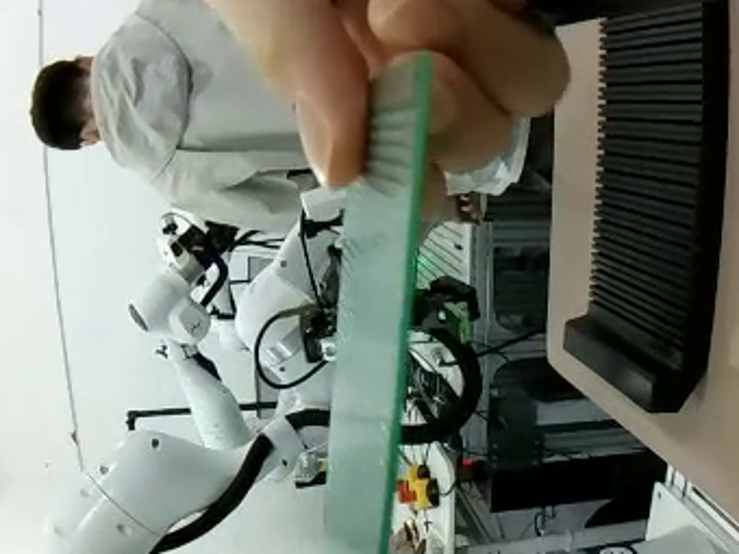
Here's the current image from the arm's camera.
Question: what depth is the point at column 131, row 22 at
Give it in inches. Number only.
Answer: 48.4

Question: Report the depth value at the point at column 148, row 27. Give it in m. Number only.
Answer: 1.232

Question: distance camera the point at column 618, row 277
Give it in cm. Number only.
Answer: 68.5

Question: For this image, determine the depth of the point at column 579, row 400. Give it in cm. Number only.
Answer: 227.1

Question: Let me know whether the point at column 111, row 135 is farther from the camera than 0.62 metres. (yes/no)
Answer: Yes.

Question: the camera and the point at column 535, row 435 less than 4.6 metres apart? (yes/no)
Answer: Yes.

